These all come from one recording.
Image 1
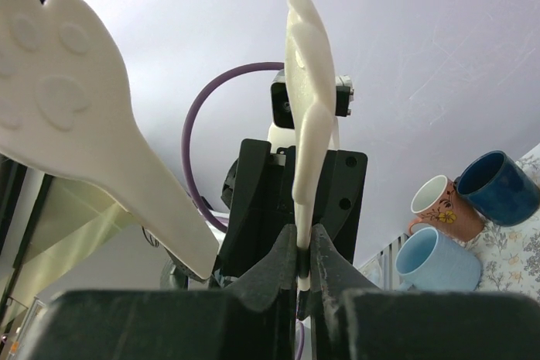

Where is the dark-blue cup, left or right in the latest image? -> right
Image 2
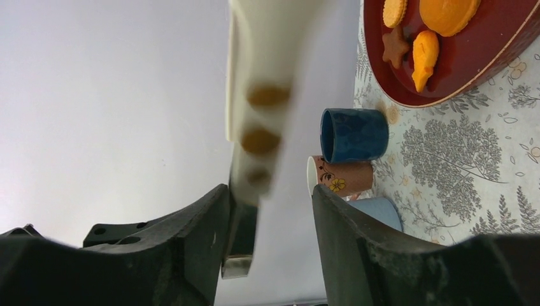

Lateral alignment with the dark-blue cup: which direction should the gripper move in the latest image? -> right
